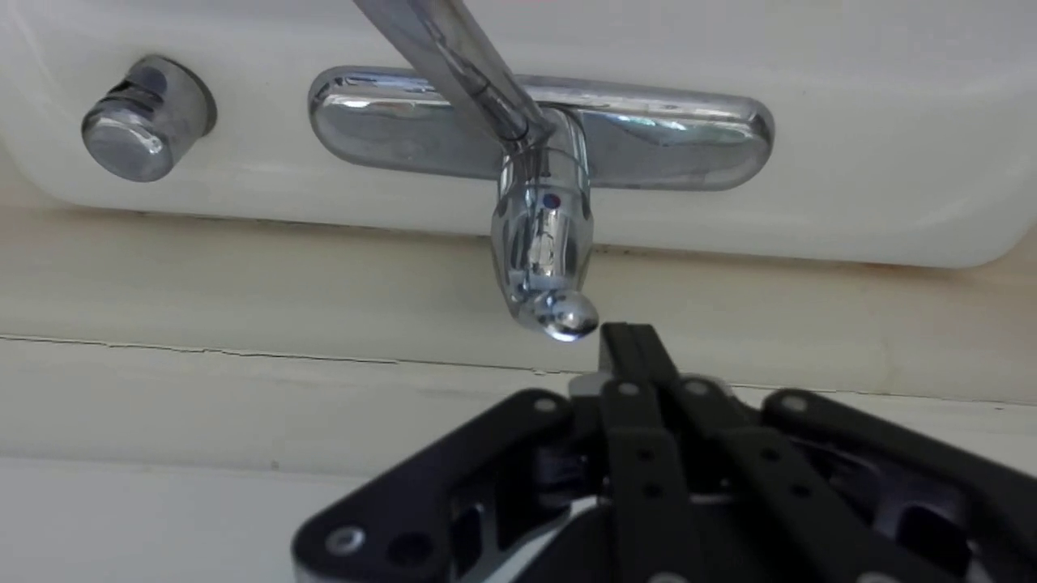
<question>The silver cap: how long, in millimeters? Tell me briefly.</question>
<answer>Roughly 68 mm.</answer>
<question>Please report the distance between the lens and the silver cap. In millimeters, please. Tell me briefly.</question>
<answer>289 mm.</answer>
